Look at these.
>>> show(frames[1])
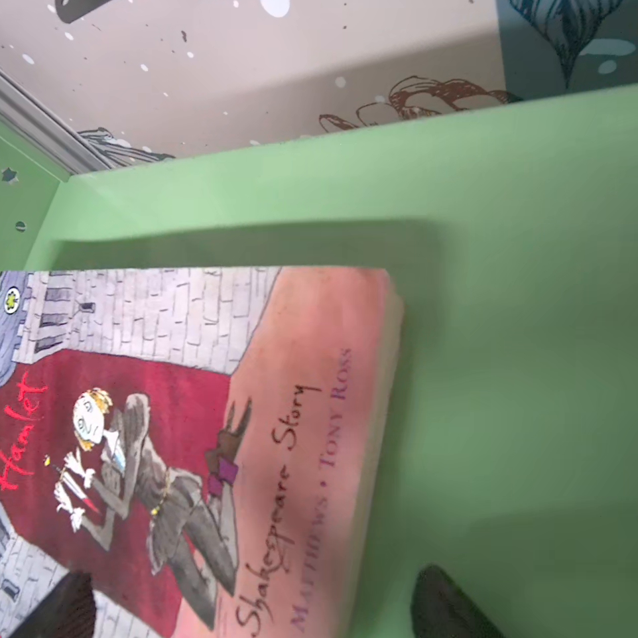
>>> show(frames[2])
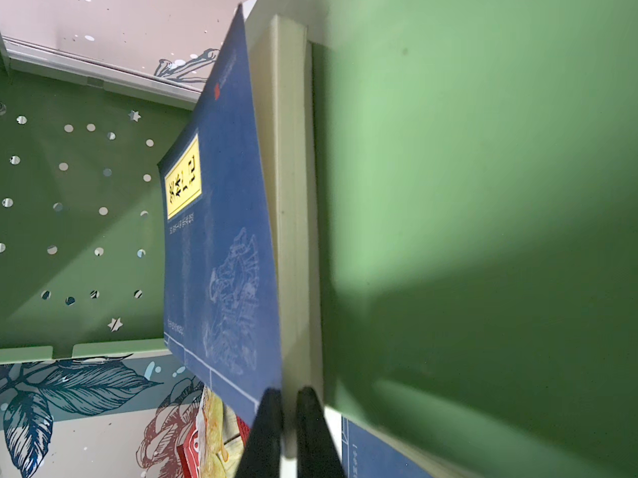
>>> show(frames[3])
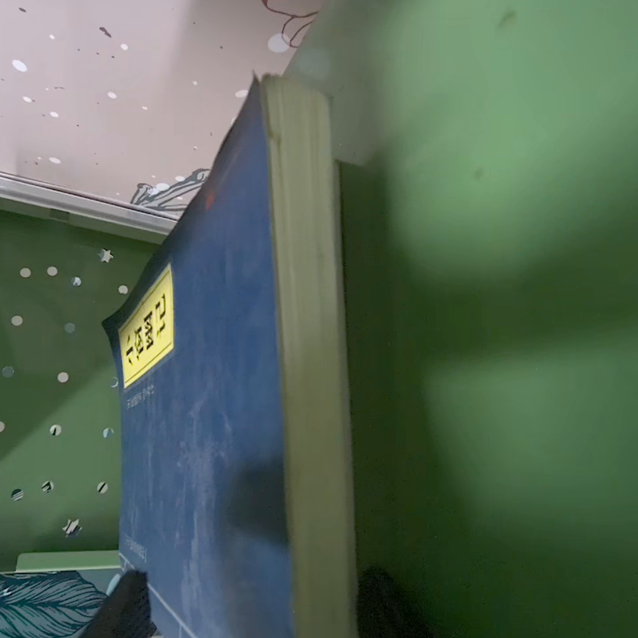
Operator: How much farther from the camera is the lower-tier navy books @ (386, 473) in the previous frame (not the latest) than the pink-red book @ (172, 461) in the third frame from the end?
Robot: 95 mm.
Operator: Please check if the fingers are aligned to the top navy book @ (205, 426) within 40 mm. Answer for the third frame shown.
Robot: Yes.
